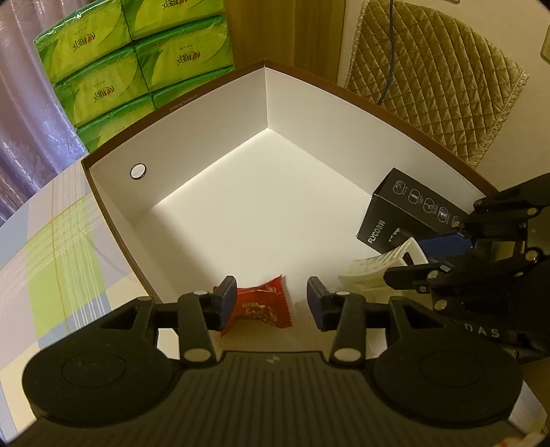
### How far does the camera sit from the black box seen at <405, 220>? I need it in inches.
Roughly 8.0 in from the viewpoint.

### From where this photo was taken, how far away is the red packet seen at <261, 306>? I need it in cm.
The red packet seen at <261, 306> sits about 22.0 cm away.

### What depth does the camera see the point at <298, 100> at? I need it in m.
That's 0.288 m.

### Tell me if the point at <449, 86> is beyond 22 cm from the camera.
Yes

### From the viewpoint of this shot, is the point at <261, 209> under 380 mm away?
Yes

